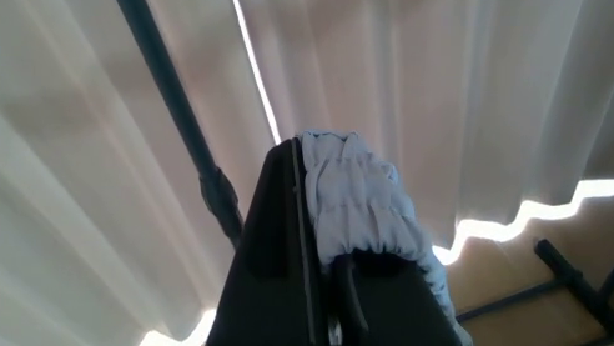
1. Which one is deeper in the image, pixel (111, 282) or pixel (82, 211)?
pixel (111, 282)
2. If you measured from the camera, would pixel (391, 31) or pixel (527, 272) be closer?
pixel (391, 31)
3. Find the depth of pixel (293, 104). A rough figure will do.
about 62cm
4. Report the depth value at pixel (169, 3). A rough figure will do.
about 47cm
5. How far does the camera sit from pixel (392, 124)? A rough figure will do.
about 71cm
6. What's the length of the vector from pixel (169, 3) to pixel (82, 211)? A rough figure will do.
about 39cm
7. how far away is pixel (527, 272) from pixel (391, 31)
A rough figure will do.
about 85cm
